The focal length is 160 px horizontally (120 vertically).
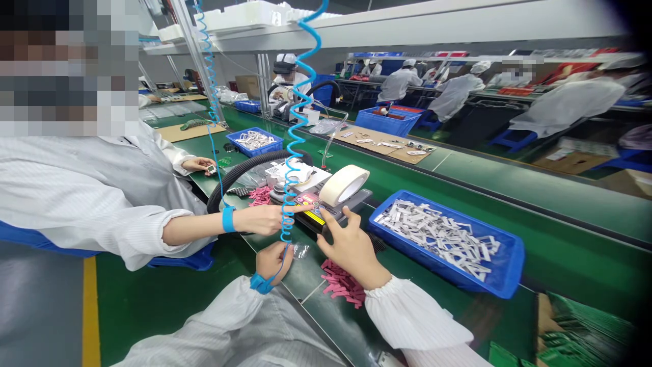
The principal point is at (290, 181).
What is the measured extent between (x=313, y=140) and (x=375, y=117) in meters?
1.20

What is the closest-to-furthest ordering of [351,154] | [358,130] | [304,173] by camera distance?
1. [304,173]
2. [351,154]
3. [358,130]

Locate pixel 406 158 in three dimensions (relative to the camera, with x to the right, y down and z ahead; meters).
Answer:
(0.534, -0.140, 0.732)

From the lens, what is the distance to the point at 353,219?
0.920ft

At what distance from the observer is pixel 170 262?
85.1 cm

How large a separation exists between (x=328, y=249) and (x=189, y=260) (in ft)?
3.22

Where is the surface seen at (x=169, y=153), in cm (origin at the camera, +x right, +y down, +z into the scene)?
(-49.7, -15.2, 64.7)

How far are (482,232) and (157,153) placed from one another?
96.4 centimetres

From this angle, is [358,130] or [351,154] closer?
[351,154]

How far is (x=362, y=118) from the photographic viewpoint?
186.4 cm

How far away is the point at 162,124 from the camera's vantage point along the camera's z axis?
1.22 metres

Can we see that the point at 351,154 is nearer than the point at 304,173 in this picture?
No

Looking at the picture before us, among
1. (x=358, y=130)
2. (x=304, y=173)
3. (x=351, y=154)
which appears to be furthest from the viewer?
(x=358, y=130)

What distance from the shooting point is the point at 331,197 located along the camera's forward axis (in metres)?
0.28

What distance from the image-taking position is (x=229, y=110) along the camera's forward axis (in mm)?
1385

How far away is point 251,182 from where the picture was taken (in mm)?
566

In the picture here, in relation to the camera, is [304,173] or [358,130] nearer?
[304,173]

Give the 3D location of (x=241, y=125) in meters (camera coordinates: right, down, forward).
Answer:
(-0.414, -0.619, 1.331)

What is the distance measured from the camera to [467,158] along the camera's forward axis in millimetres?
774

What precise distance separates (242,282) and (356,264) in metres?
0.22

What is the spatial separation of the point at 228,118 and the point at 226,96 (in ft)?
2.12

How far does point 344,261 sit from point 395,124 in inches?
79.04

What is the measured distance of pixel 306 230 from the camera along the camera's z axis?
1.398ft
